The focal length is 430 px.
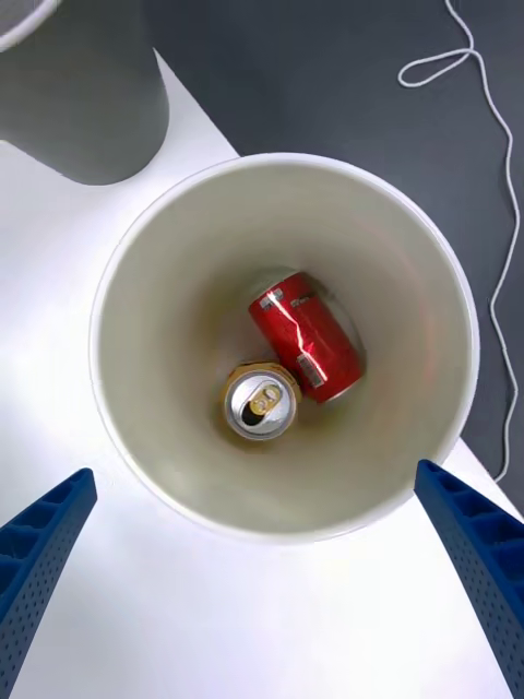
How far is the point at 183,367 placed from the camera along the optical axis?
0.364 metres

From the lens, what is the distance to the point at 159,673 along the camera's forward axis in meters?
0.455

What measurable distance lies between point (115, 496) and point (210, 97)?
100.4 centimetres

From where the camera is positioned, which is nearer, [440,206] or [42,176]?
[42,176]

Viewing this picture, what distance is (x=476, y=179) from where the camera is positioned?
3.500 feet

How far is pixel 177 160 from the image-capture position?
1.559 feet

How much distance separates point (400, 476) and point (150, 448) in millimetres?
142

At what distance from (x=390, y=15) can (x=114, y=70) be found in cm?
108.4

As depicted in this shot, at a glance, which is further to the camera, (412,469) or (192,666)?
(192,666)

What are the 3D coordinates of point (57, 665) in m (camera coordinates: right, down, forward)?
(-0.217, 0.339, 0.460)

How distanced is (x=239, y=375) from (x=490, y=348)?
3.242ft

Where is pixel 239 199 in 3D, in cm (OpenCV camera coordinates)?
(-1.1, -9.3, 26.0)

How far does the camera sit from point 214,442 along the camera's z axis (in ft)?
1.088

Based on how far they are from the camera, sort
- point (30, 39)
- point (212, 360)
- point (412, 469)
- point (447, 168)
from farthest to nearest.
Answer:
1. point (447, 168)
2. point (212, 360)
3. point (30, 39)
4. point (412, 469)

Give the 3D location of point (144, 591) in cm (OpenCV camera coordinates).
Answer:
(-12.2, 25.9, 46.1)

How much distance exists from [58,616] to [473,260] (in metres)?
1.099

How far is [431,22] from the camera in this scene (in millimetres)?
1080

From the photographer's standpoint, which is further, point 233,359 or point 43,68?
point 233,359

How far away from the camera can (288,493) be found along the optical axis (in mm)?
272

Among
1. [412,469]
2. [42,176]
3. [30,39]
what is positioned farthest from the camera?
[42,176]

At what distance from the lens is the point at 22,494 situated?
47.4cm

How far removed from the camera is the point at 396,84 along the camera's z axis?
1.072 meters

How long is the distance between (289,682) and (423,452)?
37.2cm
